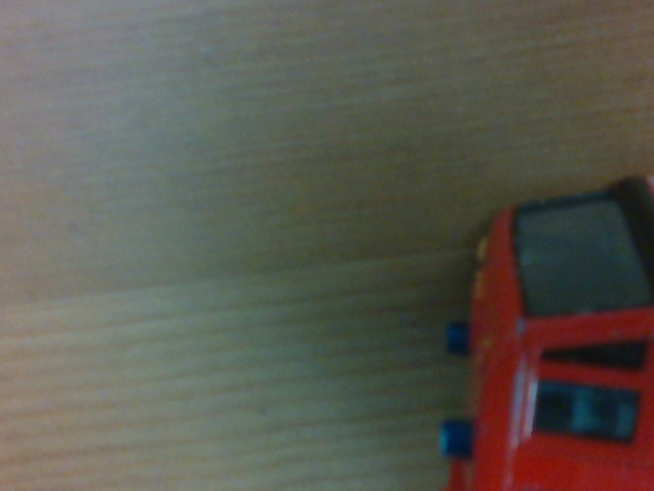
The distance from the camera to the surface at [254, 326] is 12.6 cm.
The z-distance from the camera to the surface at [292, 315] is 12.5 cm.
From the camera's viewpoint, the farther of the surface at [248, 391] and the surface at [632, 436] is the surface at [248, 391].
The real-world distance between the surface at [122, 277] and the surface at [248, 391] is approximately 2.2 cm.
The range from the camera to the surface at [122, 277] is 12.5 cm.
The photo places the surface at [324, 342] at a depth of 12.6 cm.
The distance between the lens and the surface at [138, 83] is 11.5 cm.
